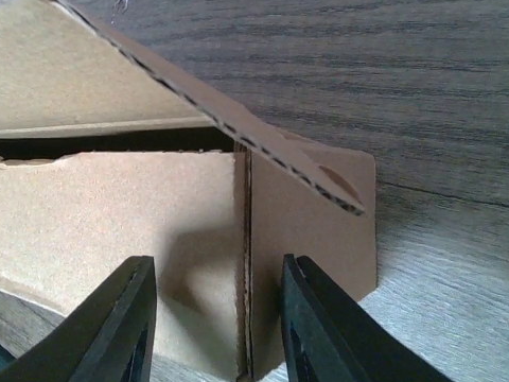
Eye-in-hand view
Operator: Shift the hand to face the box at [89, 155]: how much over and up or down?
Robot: left 4 centimetres, up 2 centimetres
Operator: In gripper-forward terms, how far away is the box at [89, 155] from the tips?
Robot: approximately 3 centimetres
